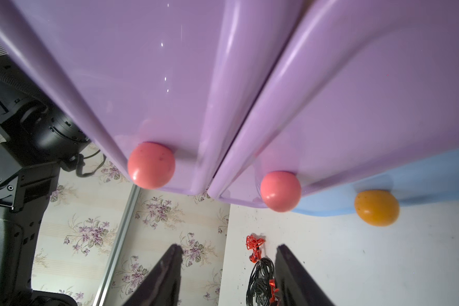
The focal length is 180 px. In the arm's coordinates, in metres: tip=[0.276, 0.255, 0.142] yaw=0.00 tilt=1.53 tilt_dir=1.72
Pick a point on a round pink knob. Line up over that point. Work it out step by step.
Round pink knob: pixel (150, 163)
Going straight down, the gripper lands at: (435, 286)
Offset right in the picture ≈ 0.033 m (measured in the arm's xy plane; from this camera angle, the point appears left of the landing spot)
Offset up in the picture ≈ 0.018 m
Picture right, in the arm's axes = (cos(yaw), sin(yaw)) = (cos(0.00), sin(0.00)) = (1.000, 0.000)
Picture up, in the arm's axes = (-sin(yaw), cos(yaw)) = (0.000, 1.000)
Move = offset right × picture right + offset up × picture up = 0.033 × (1.000, 0.000) + 0.018 × (0.000, 1.000) = (0.033, 0.018) m
Target = tip + move = (0.276, 0.255) + (0.033, 0.018) = (0.309, 0.273) m
Length of the move = √(0.033² + 0.018²) = 0.038 m
Lined up before the move (within 0.02 m)? 0.038 ≥ 0.02, so no
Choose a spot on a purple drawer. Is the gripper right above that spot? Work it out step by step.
Purple drawer: pixel (156, 71)
Going straight down, the gripper lands at: (435, 286)
Offset right in the picture ≈ 0.077 m (measured in the arm's xy plane; from this camera angle, the point appears left of the landing spot)
Offset up in the picture ≈ 0.007 m
Picture right, in the arm's axes = (cos(yaw), sin(yaw)) = (cos(0.00), sin(0.00)) = (1.000, 0.000)
Picture up, in the arm's axes = (-sin(yaw), cos(yaw)) = (0.000, 1.000)
Move = offset right × picture right + offset up × picture up = 0.077 × (1.000, 0.000) + 0.007 × (0.000, 1.000) = (0.077, 0.007) m
Target = tip + move = (0.276, 0.255) + (0.077, 0.007) = (0.353, 0.262) m
Length of the move = √(0.077² + 0.007²) = 0.077 m
Lined up (within 0.02 m)? 0.077 ≥ 0.02, so no
